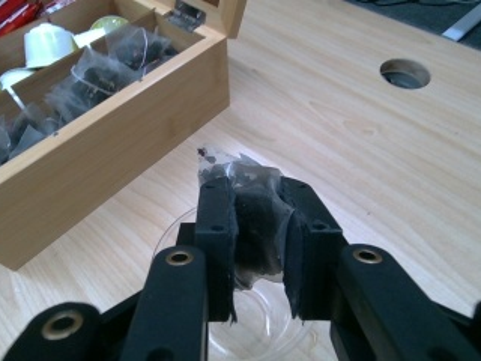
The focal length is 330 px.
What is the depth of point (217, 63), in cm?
27.2
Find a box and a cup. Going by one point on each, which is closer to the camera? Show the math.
Box: at (15, 209), depth ≈ 20.7 cm
Cup: at (48, 44), depth ≈ 27.4 cm
Depths: 20.7 < 27.4
Answer: box
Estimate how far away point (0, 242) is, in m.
0.212
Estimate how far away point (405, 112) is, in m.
0.306
